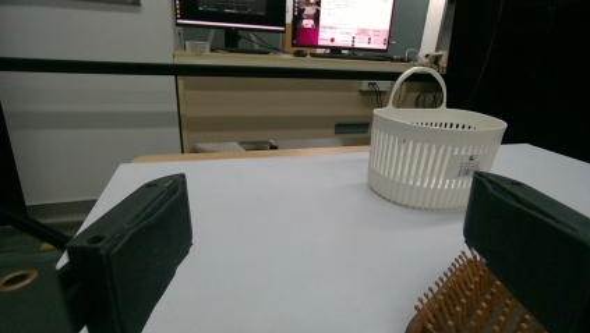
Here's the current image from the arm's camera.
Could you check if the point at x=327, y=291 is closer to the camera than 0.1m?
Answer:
no
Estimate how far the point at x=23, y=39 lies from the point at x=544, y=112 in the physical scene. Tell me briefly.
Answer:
Just about 2.126m.
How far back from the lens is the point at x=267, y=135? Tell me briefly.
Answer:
Looks like 1.579m.
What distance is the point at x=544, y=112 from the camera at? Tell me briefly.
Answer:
1.327m from the camera.
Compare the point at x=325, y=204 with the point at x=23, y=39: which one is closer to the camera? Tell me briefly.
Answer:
It looks like the point at x=325, y=204 is nearer.
